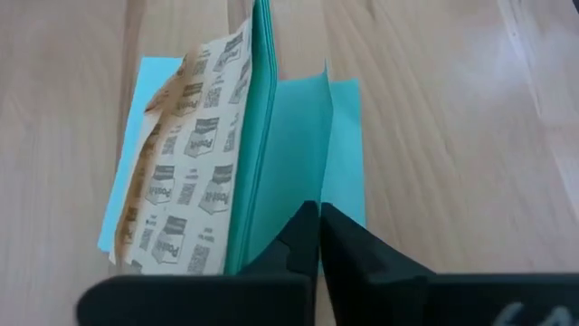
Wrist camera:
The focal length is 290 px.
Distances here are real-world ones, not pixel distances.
What's the as-the-crow-flies distance from the spot at (543, 119) to the spot at (381, 24)? Tell me briefly. Roughly 0.084m in a straight line.
Find the distance between the spot at (543, 119) and the camera. Tell me briefly. Close to 0.129m.
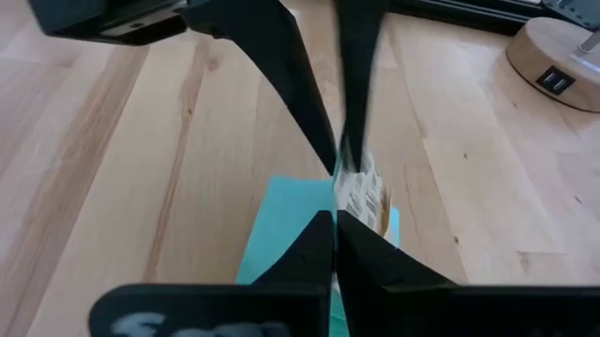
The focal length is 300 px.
What's the as-the-crow-flies distance from the spot at (139, 107) to the spot at (324, 97)? Tell me briefly. Roughly 0.146m in a straight line.
Find the distance between the spot at (197, 151) and the camera. Tell me briefly. Close to 0.206m.
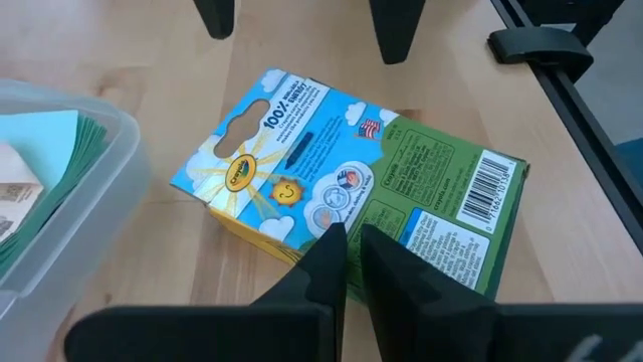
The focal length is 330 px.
What's the as-the-crow-flies distance from the spot at (382, 126) to the spot at (417, 264)? Tell me briefly. Roughly 0.055m in a straight line.
Find the distance between the spot at (179, 45) and the camera. Tell me briefly. Close to 0.172m.
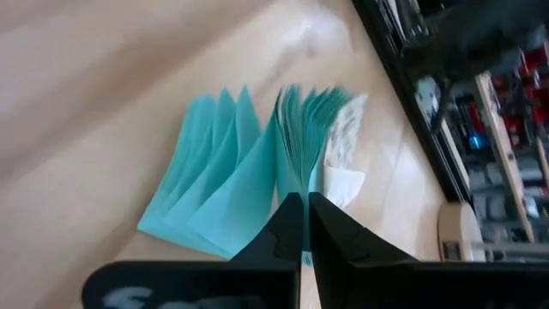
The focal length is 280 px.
What's the as-the-crow-flies distance from the spot at (199, 187) to the spot at (383, 172)? Tell me briefly. Roughly 0.251m in a straight line.
Find the distance between the spot at (223, 25) and the camera. Tell me briefly. Close to 0.190m.
